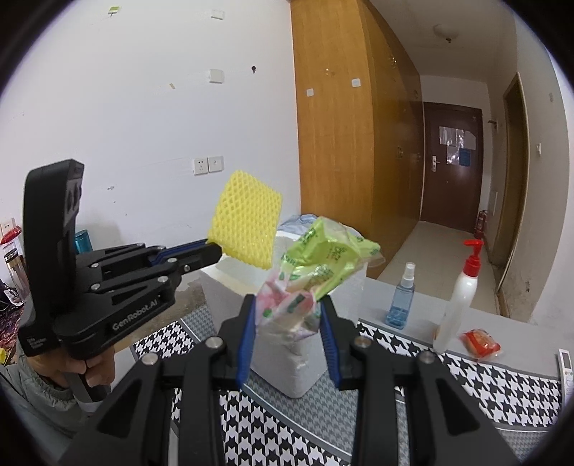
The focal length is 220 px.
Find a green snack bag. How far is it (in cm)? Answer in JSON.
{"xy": [327, 254], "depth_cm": 11.5}
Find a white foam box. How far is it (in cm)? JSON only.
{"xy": [291, 367], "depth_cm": 20.6}
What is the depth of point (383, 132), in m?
1.269
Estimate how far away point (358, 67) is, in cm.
99.7
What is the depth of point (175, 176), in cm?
94.6
